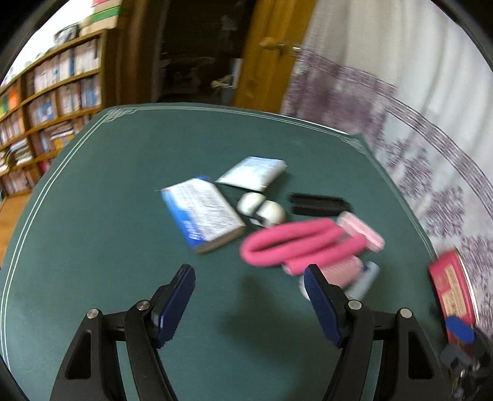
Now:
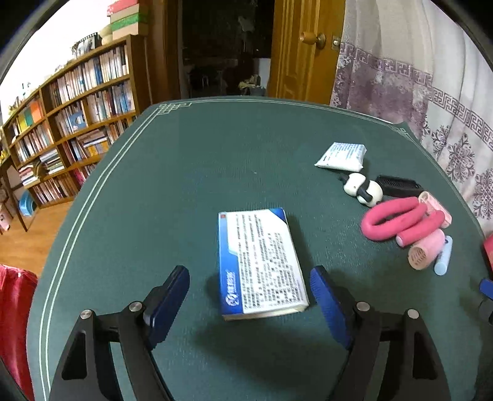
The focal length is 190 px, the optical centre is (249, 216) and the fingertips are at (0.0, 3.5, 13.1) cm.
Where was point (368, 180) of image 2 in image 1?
[267, 201]
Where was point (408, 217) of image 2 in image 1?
[302, 244]
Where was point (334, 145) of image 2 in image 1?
[246, 160]
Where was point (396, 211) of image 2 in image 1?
[288, 237]
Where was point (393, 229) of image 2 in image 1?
[279, 257]
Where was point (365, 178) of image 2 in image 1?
[264, 198]
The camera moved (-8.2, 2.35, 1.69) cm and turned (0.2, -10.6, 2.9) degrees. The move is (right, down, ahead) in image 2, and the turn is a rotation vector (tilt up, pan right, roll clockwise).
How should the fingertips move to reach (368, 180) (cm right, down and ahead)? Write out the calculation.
In image 1: (267, 201)
Lens distortion: too large to triangulate
Estimated depth ≈ 18.4 cm
Right of the camera ≈ 13.8 cm
Down from the camera ≈ -4.1 cm
Offset = (right, down, depth) − fingertips = (13.8, -4.1, 18.4) − (0.0, 3.5, 13.1) = (13.8, -7.6, 5.3) cm
Between the fingers? no
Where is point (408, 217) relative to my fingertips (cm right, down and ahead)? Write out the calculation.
In image 1: (302, 244)
Lens distortion: too large to triangulate
Estimated depth ≈ 14.8 cm
Right of the camera ≈ 16.9 cm
Down from the camera ≈ 0.1 cm
Offset = (right, down, depth) − fingertips = (16.9, 0.1, 14.8) − (0.0, 3.5, 13.1) = (16.9, -3.4, 1.7) cm
Between the fingers? no
